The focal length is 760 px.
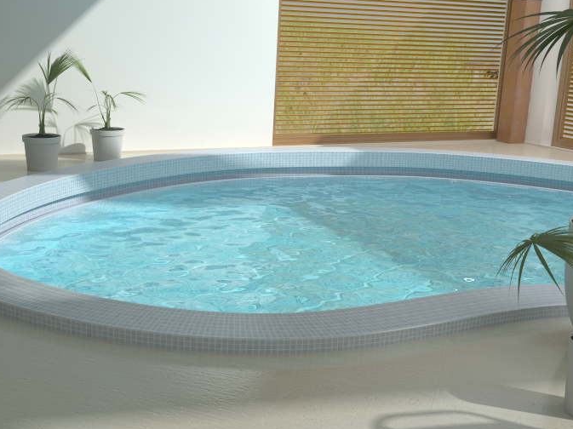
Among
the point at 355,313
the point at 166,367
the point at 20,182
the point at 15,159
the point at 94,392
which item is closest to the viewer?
the point at 94,392

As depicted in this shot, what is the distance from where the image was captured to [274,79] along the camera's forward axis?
10.2 m

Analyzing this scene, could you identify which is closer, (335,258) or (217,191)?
(335,258)

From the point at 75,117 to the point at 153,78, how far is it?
3.64 ft

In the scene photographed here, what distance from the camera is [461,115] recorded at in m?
17.2

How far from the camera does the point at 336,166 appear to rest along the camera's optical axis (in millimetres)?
9951

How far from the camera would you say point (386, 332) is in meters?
3.89

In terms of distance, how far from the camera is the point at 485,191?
9.50 metres

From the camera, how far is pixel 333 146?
10835 mm

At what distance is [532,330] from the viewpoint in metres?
4.24

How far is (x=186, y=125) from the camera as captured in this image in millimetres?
9784

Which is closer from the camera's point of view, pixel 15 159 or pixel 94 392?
pixel 94 392

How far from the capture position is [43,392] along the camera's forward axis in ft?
10.4

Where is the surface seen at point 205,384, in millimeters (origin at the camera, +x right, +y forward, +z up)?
(-360, 3348, -755)

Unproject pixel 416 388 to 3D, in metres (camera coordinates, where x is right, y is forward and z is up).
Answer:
(0.58, 3.45, -0.78)

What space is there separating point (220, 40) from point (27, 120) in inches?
105

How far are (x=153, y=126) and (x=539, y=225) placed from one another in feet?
15.6

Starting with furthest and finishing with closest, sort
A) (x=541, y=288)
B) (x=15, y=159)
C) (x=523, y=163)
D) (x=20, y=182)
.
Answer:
(x=523, y=163) → (x=15, y=159) → (x=20, y=182) → (x=541, y=288)

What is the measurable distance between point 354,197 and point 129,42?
3.36m

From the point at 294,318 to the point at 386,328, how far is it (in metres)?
0.47

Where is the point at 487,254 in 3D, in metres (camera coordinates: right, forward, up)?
(1.73, 6.65, -0.35)

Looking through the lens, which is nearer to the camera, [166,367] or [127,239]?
[166,367]

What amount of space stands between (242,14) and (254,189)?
8.17ft
